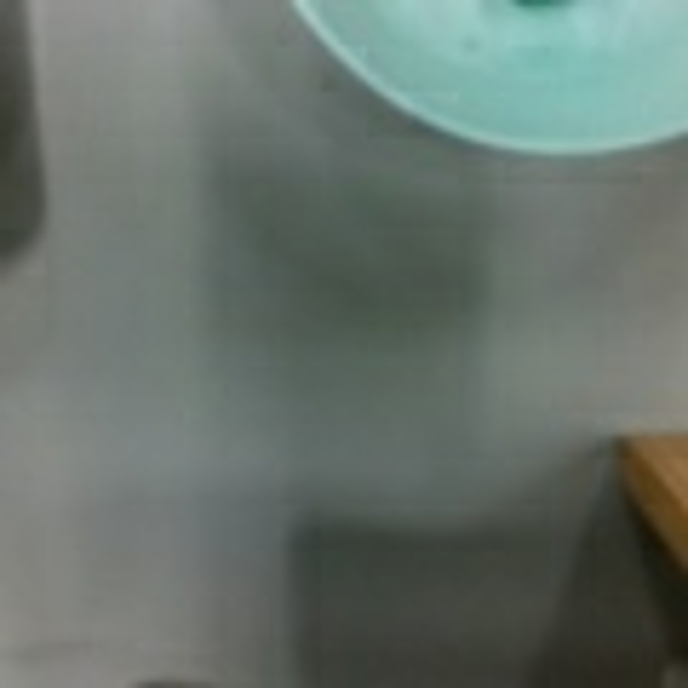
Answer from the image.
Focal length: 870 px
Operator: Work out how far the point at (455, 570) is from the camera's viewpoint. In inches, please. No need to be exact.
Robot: ~10 in
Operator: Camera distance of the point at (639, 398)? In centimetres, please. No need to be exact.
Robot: ~23 cm
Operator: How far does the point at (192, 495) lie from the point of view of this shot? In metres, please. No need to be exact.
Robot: ~0.24 m
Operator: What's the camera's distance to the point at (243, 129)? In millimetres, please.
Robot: ~213 mm
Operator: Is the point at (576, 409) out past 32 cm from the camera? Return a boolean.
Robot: false
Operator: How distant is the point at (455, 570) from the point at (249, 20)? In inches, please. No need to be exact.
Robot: ~6 in
